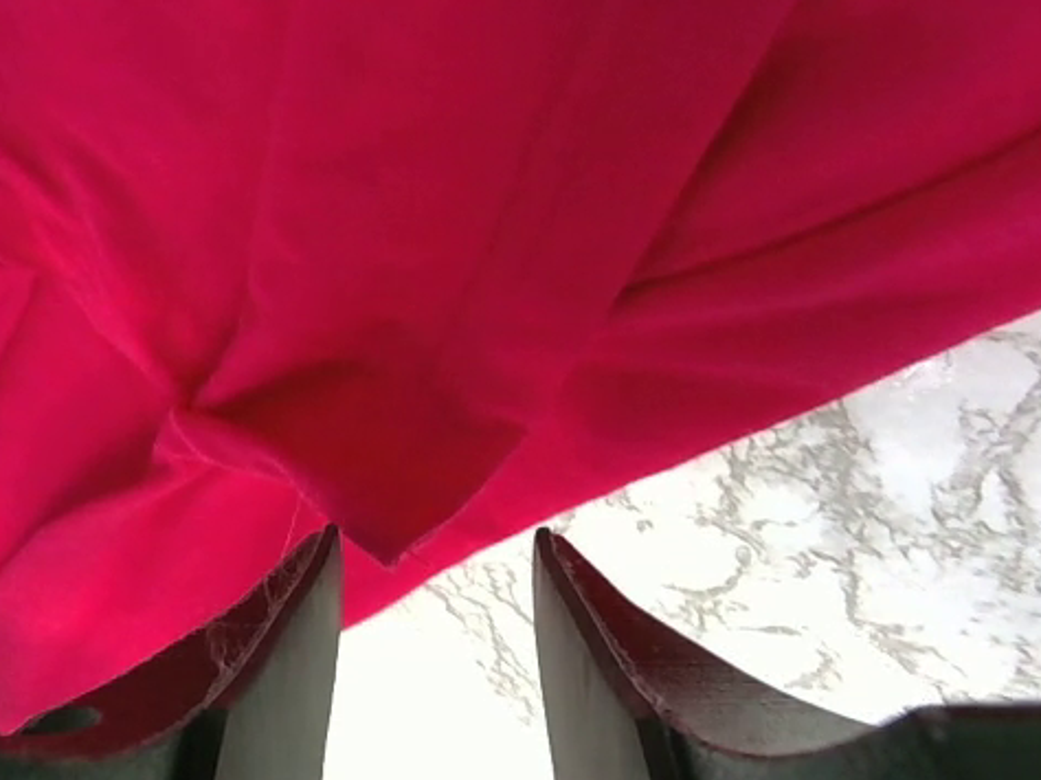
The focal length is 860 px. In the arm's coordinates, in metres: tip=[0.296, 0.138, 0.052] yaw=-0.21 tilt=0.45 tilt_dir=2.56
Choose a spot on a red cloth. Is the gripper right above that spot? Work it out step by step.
Red cloth: at (189, 231)
Where the gripper would land: (466, 499)
Error right in the image ≈ -0.069 m
Error up in the image ≈ 0.030 m
Image right, in the arm's axes = (cos(yaw), sin(yaw)) = (cos(-0.21), sin(-0.21)) = (0.978, -0.208)
Image up, in the arm's axes = (-sin(yaw), cos(yaw)) = (0.208, 0.978)
Move = error right × image right + error up × image up = -0.069 × (0.978, -0.208) + 0.030 × (0.208, 0.978) = (-0.061, 0.044) m
New position = tip + move = (0.296, 0.138) + (-0.061, 0.044) = (0.235, 0.182) m
Length of the move = √((-0.061)² + 0.044²) = 0.075 m
Lined up (within 0.02 m)? 0.075 ≥ 0.02, so no
